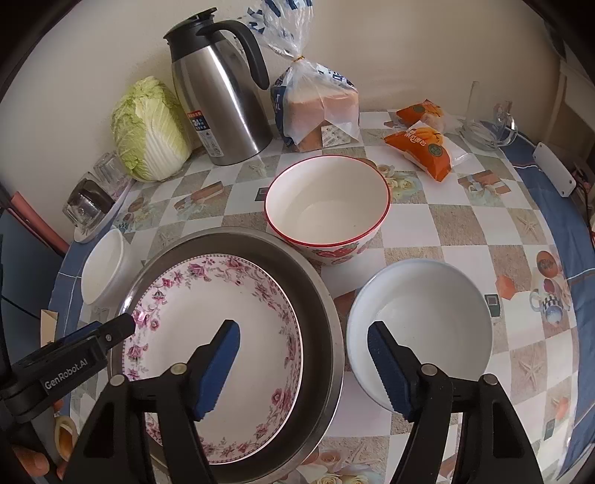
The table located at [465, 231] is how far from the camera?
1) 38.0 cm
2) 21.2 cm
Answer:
2) 21.2 cm
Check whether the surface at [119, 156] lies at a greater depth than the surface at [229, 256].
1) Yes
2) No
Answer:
1) Yes
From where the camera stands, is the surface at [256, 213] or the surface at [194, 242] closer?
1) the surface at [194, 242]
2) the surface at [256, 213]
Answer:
1) the surface at [194, 242]
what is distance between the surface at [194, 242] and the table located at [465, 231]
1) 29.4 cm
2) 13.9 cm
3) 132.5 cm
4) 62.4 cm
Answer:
1) 29.4 cm
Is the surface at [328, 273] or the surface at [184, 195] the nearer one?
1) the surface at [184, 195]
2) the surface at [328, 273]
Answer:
2) the surface at [328, 273]
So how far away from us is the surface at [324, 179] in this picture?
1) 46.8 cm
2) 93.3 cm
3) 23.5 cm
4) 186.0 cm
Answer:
3) 23.5 cm
